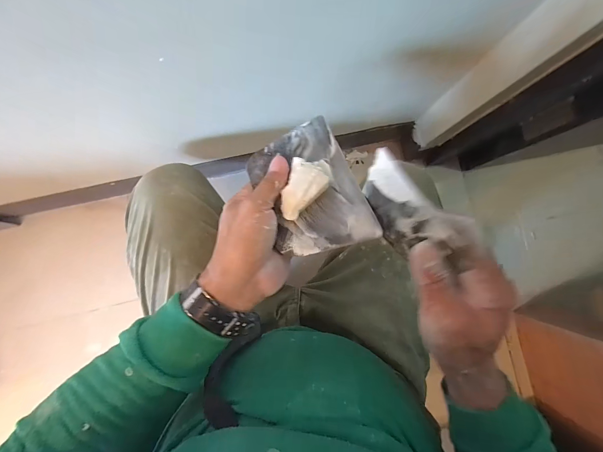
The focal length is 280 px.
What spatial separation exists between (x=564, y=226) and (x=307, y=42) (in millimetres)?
890

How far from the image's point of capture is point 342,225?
0.873 feet

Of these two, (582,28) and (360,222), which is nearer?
(360,222)

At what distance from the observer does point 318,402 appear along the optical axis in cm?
25.1

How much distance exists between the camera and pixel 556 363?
666 millimetres

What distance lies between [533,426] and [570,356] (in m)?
0.561

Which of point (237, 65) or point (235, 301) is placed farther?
point (237, 65)

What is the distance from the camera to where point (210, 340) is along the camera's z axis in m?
0.249

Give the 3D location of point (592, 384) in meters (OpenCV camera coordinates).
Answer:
(0.614, 0.335, 0.598)

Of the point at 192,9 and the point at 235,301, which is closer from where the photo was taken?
the point at 235,301

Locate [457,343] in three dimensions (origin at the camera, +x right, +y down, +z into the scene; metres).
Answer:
(0.118, 0.089, 0.214)

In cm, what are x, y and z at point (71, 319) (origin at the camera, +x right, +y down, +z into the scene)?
(-62.4, 25.5, 76.7)

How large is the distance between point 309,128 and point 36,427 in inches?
13.77

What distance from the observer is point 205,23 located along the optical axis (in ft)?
2.200

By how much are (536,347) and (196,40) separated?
3.682ft

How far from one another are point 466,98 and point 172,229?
1.734 feet

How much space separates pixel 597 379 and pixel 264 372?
2.391 ft

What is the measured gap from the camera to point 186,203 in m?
0.432

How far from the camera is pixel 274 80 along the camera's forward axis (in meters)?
0.814

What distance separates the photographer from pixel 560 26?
327 millimetres

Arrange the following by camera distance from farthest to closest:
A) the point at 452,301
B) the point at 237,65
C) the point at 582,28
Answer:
1. the point at 237,65
2. the point at 582,28
3. the point at 452,301

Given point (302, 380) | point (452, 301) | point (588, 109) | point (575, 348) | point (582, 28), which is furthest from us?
point (575, 348)

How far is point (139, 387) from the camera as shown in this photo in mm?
233
